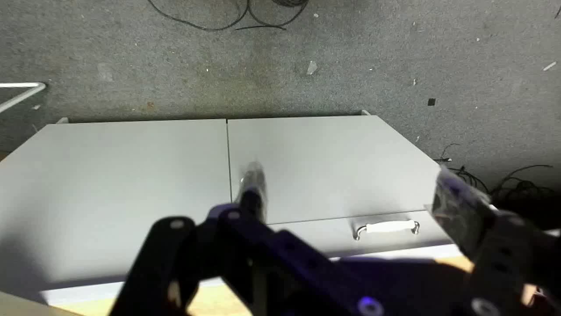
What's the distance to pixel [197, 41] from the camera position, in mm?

1059 mm.

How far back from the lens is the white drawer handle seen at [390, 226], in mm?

607 mm.

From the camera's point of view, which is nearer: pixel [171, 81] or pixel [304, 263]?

Pixel [304, 263].

